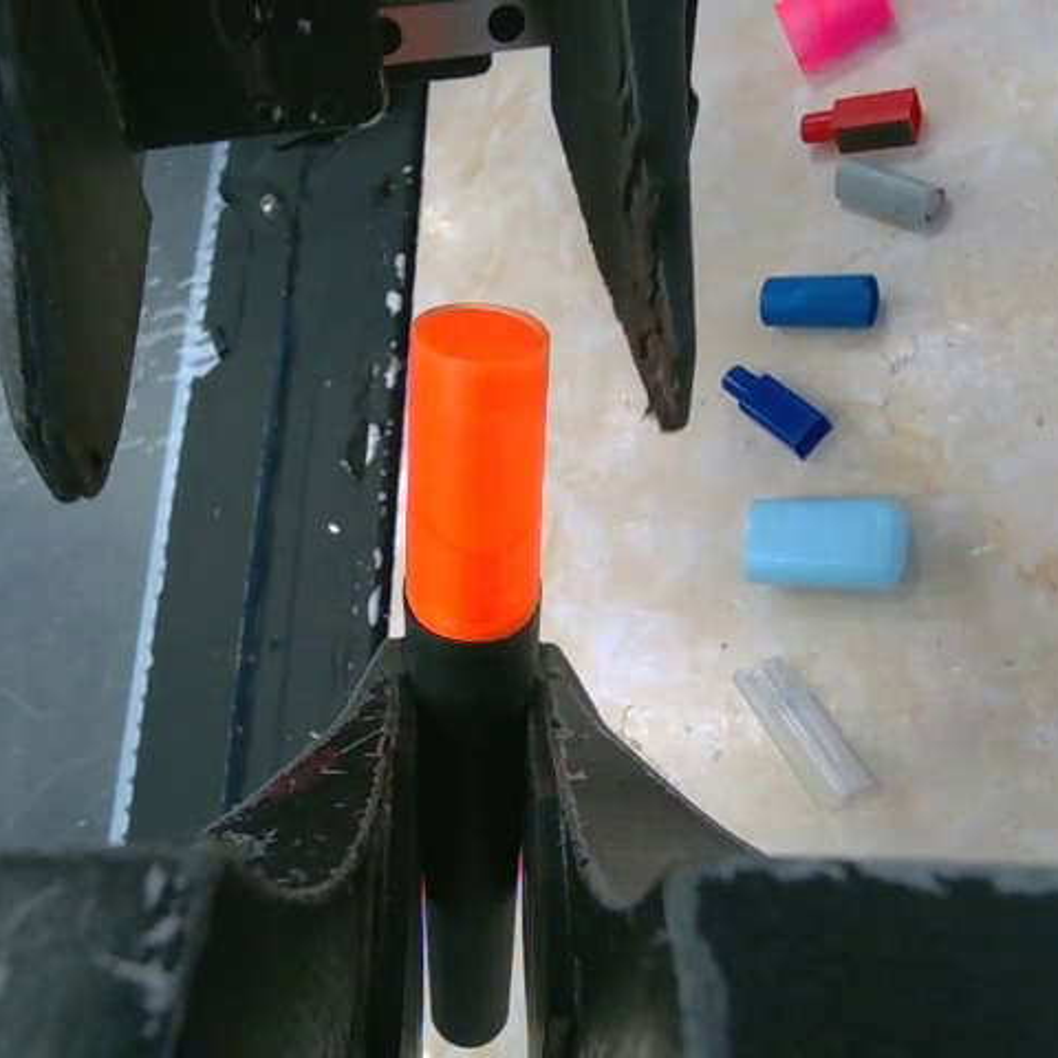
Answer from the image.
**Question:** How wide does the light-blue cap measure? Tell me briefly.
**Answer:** The width across the light-blue cap works out to 0.023 metres.

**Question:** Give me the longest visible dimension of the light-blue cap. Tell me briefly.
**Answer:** Physically, the light-blue cap is about 0.040 metres in length.

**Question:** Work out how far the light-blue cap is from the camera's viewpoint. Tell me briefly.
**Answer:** In this image, the depth of the light-blue cap is roughly 0.247 metres.

